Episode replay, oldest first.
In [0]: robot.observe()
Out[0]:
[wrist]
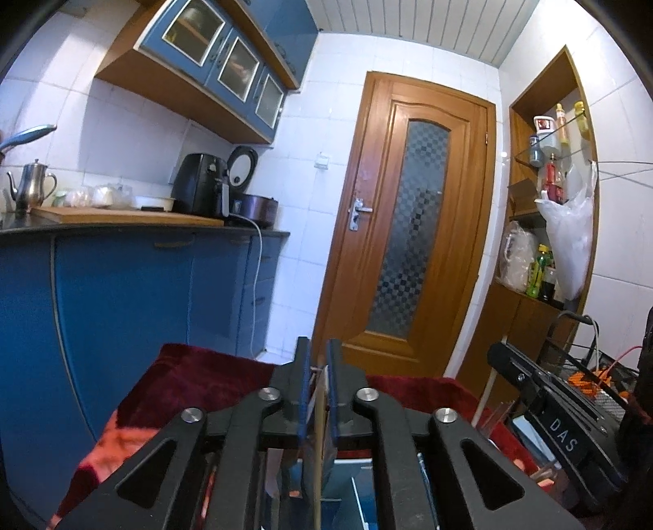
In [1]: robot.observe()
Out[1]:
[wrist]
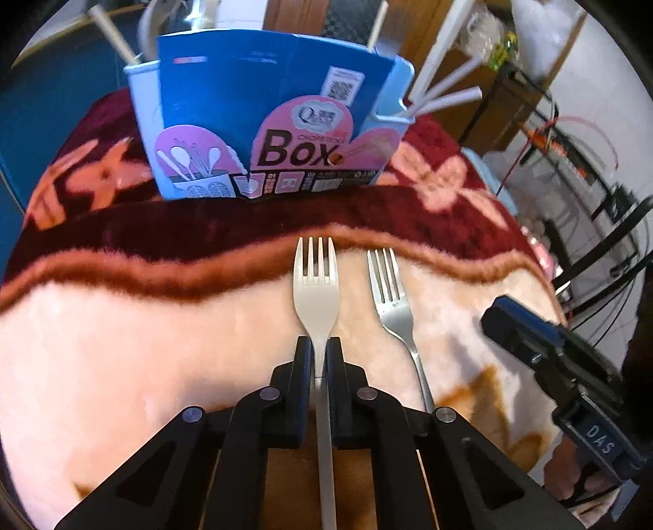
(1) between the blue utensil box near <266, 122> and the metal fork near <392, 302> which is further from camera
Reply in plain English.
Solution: Of the pair the blue utensil box near <266, 122> and the metal fork near <392, 302>, the one farther out is the metal fork.
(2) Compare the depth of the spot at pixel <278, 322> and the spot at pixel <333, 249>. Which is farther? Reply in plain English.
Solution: In this photo, of the spot at pixel <278, 322> and the spot at pixel <333, 249>, the more distant one is the spot at pixel <333, 249>.
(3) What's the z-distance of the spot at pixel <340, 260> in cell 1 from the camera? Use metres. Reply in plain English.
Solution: From the lens, the spot at pixel <340, 260> in cell 1 is about 0.16 m away.
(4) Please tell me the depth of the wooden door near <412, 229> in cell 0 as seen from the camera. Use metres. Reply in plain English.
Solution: The wooden door near <412, 229> in cell 0 is at a depth of 1.30 m.
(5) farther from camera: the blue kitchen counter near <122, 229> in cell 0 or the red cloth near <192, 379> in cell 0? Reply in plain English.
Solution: Checking the blue kitchen counter near <122, 229> in cell 0 against the red cloth near <192, 379> in cell 0, the farther from the camera turns out to be the blue kitchen counter.
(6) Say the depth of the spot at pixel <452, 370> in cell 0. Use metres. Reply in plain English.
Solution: The range from the camera to the spot at pixel <452, 370> in cell 0 is 1.34 m.
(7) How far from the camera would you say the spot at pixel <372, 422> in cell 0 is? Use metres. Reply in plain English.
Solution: The distance between the camera and the spot at pixel <372, 422> in cell 0 comes out to 0.07 m.
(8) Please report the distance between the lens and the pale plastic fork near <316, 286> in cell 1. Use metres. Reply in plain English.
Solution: Looking through the camera, the pale plastic fork near <316, 286> in cell 1 is about 0.14 m away.
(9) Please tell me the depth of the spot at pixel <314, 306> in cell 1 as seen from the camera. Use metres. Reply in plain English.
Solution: The distance between the camera and the spot at pixel <314, 306> in cell 1 comes out to 0.14 m.
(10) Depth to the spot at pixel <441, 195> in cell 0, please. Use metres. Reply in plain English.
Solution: The spot at pixel <441, 195> in cell 0 appears at a camera distance of 1.24 m.
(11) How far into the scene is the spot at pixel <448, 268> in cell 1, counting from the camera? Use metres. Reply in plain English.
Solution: The depth of the spot at pixel <448, 268> in cell 1 is 0.18 m.
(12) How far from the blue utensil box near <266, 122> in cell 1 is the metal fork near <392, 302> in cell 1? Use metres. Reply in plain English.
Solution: From the metal fork near <392, 302> in cell 1 to the blue utensil box near <266, 122> in cell 1 it is 0.13 m.
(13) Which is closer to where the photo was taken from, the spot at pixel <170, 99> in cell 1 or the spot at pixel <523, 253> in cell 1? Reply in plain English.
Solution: Of the two, the spot at pixel <170, 99> in cell 1 and the spot at pixel <523, 253> in cell 1, the one nearest the camera is the spot at pixel <170, 99> in cell 1.
